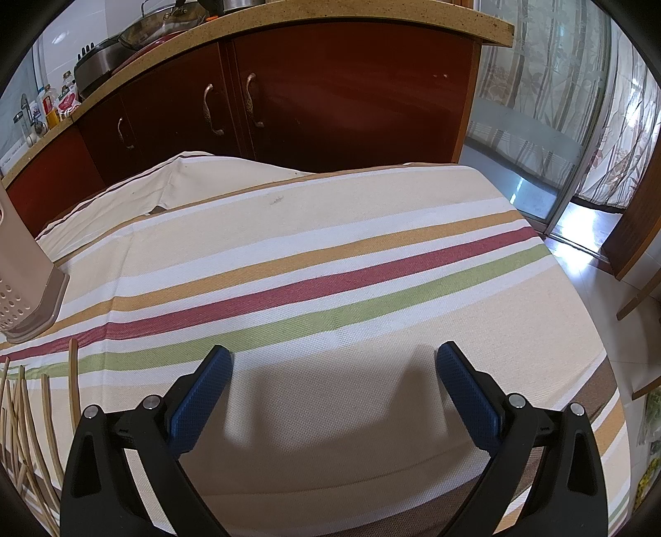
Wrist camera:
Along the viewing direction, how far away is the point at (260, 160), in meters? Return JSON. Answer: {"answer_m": 0.427}
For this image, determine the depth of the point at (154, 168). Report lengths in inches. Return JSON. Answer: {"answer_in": 11.1}
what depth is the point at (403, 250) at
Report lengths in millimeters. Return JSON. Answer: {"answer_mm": 147}
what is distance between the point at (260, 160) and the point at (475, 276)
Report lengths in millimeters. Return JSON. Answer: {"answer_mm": 428}
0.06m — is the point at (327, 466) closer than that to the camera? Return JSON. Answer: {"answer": false}
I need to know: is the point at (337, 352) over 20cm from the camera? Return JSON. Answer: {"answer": false}
